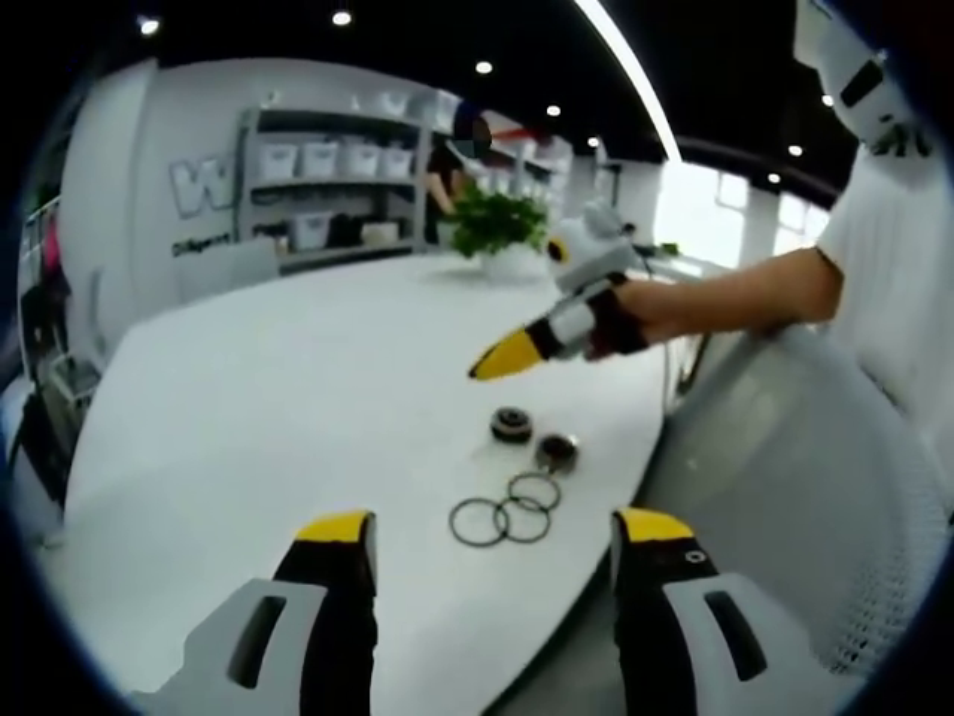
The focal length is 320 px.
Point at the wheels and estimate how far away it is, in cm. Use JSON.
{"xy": [512, 422], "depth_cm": 30.4}
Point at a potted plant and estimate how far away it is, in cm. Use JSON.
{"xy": [497, 224], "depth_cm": 85.8}
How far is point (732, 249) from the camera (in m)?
3.471
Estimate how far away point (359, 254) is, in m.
2.613
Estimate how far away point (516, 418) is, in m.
0.311
